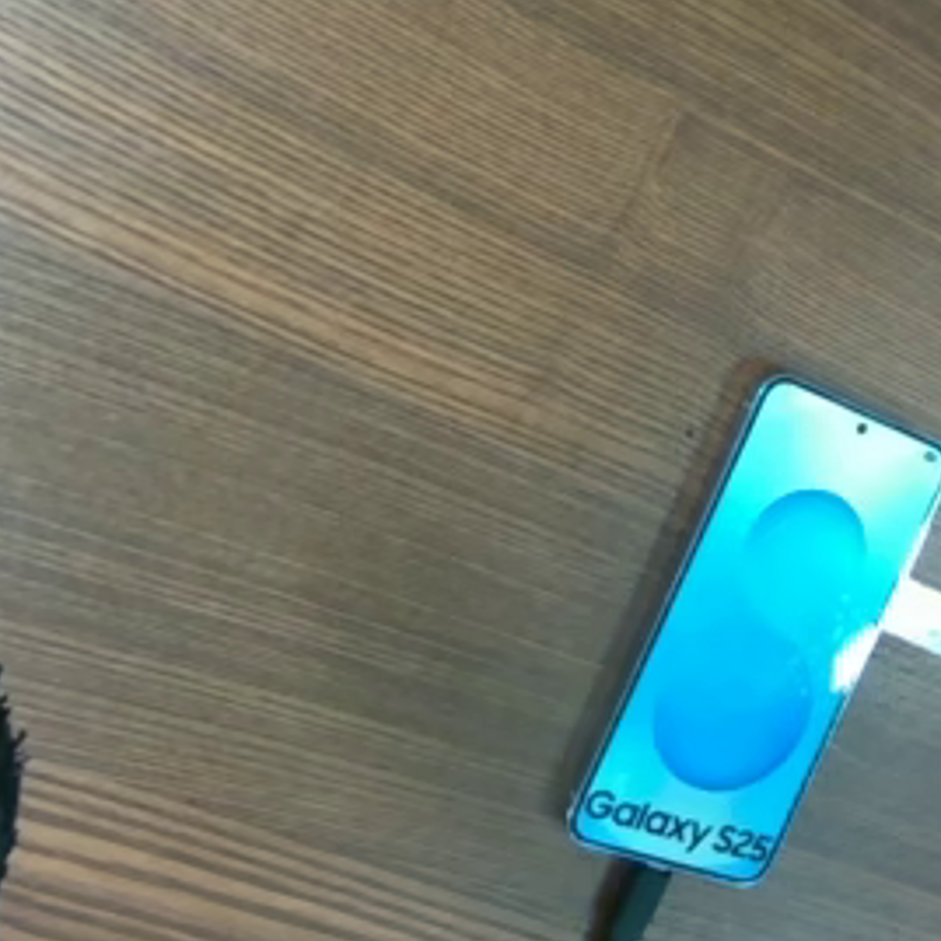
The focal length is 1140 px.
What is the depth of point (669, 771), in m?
0.328
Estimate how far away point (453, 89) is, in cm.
28.6
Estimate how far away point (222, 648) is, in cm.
29.0
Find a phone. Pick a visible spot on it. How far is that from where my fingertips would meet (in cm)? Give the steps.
Where the fingertips would meet: at (554, 747), depth ≈ 9.5 cm
Phone: at (830, 487), depth ≈ 32.9 cm
Ahead = object depth - fingertip depth = 32.9 - 9.5 = 23.4 cm
Right of the fingertips ≈ 7.8 cm
Down from the fingertips ≈ 0.7 cm
Distance = sqrt(ahead^2 + right^2 + down^2) = sqrt(23.4^2 + 7.8^2 + 0.7^2) = 24.7 cm
